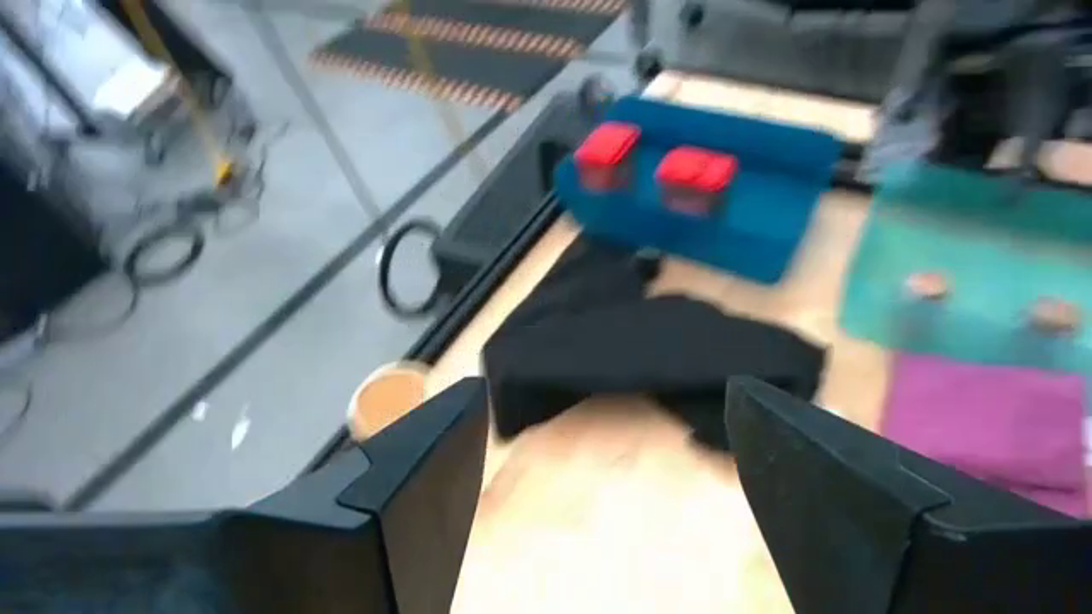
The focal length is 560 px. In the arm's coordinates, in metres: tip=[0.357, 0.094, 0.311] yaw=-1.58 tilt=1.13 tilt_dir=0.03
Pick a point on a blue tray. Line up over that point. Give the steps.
Blue tray: pixel (749, 239)
Going straight down, the gripper lands: below the image
Gap right in the image ≈ 0.151 m
Gap up in the image ≈ 0.338 m
Image right, in the arm's axes = (cos(yaw), sin(yaw)) = (cos(-1.58), sin(-1.58)) = (-0.009, -1.000)
Image up, in the arm's axes = (-sin(yaw), cos(yaw)) = (1.000, -0.009)
Move = gap right × image right + gap up × image up = 0.151 × (-0.009, -1.000) + 0.338 × (1.000, -0.009) = (0.337, -0.154) m
Goal = tip + move = (0.357, 0.094) + (0.337, -0.154) = (0.694, -0.060) m
Length of the move = √(0.337² + (-0.154)²) = 0.371 m
Already lined up (within 0.02 m)? 0.371 ≥ 0.02, so no
